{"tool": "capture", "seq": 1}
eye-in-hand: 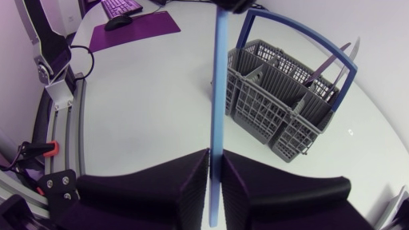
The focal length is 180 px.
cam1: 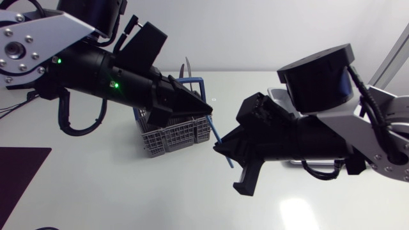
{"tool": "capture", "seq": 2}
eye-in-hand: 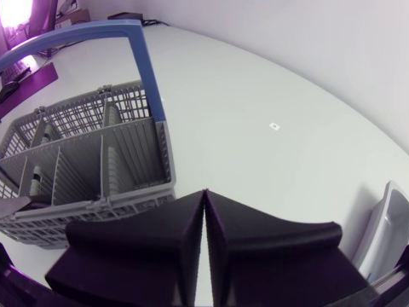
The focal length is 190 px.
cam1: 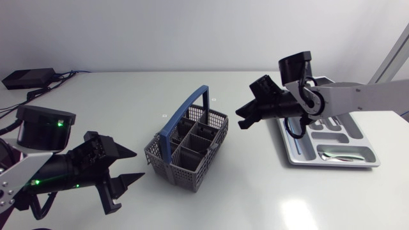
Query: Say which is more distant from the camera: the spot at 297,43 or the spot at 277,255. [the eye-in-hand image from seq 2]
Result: The spot at 297,43.
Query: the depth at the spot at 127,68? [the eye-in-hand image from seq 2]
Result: 47.1 centimeters.
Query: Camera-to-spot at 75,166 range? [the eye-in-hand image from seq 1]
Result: 24.9 centimeters.
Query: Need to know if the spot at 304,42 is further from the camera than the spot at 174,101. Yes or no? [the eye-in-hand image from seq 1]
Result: Yes.
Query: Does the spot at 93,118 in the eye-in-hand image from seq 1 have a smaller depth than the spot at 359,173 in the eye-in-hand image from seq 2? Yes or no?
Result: No.
